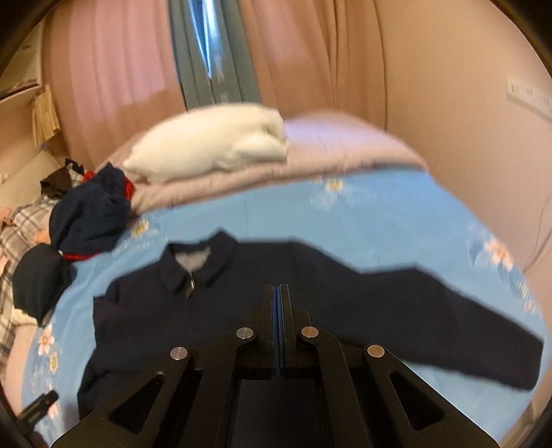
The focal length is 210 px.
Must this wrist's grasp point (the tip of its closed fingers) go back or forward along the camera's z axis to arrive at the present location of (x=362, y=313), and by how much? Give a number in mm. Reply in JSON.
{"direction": "forward", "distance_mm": 131}

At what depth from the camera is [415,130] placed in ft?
3.036

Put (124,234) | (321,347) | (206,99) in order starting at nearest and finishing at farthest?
1. (321,347)
2. (124,234)
3. (206,99)

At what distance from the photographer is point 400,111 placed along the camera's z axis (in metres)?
0.993

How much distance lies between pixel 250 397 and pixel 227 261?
0.251 metres

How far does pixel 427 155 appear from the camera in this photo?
898 mm

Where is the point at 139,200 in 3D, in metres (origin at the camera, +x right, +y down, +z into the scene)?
(-0.459, -0.125, 0.603)

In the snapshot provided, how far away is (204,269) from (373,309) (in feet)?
0.983

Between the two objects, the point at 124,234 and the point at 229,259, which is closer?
the point at 229,259

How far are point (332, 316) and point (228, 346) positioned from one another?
231 mm

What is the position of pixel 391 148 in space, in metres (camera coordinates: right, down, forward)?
(0.404, -0.310, 0.615)

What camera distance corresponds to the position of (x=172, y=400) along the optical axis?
0.044m

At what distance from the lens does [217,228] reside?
50.3 cm

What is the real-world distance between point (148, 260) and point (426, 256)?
0.618 metres

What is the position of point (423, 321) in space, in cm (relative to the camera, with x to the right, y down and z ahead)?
(21.1, 12.1, 23.3)

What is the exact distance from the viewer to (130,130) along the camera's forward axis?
1.011 metres

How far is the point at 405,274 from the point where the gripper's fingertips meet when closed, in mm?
240

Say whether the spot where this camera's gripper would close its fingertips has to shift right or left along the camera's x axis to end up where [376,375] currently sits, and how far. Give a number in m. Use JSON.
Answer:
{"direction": "right", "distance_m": 0.032}

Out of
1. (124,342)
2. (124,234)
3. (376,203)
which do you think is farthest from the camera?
(124,234)

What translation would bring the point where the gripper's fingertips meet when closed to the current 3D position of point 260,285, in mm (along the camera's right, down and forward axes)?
(-26, 44, 218)

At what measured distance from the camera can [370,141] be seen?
649mm

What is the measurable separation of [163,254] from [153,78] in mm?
1177

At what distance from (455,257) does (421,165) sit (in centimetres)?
45.1

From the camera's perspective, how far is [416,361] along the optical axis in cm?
20.5

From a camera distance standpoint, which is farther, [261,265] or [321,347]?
[261,265]

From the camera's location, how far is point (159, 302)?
1.143ft

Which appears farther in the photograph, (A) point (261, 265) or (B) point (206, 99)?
(B) point (206, 99)
